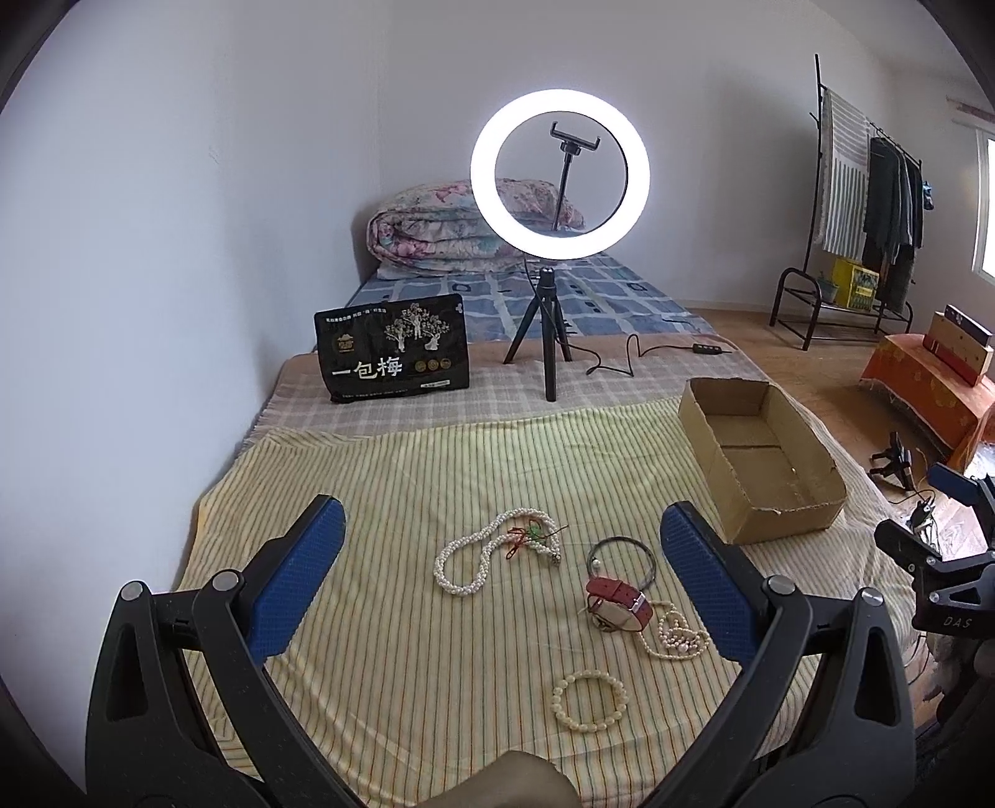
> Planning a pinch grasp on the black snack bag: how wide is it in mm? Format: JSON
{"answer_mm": 147}
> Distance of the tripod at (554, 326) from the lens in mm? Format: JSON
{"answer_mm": 590}
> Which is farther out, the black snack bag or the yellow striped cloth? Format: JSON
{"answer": "black snack bag"}
